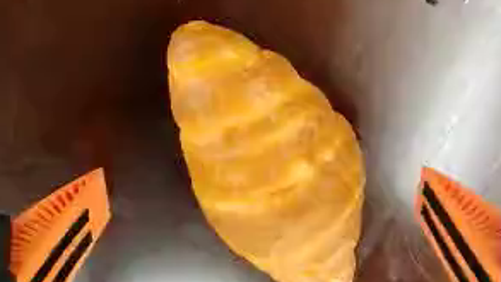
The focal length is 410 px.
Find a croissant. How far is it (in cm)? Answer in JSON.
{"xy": [274, 161], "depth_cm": 14.3}
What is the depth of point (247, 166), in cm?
14.4
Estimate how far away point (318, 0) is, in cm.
17.0
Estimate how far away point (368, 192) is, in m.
0.204
